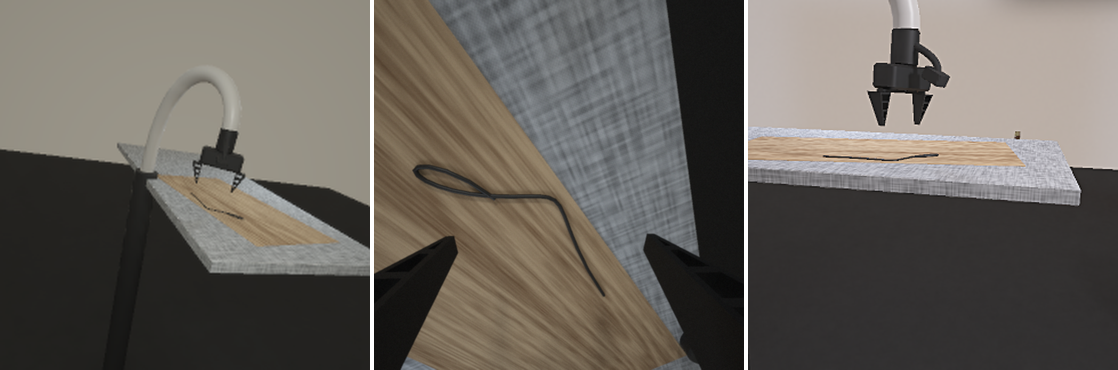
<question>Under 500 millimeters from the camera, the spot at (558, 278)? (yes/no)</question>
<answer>yes</answer>
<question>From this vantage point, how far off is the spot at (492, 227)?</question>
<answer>About 183 millimeters.</answer>
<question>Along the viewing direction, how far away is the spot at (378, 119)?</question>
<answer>The depth is 136 millimeters.</answer>
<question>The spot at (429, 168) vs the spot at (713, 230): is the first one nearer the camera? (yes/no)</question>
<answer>yes</answer>
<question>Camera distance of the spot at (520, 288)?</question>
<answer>Close to 222 millimeters.</answer>
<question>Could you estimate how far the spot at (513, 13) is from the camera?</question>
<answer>The depth is 119 millimeters.</answer>
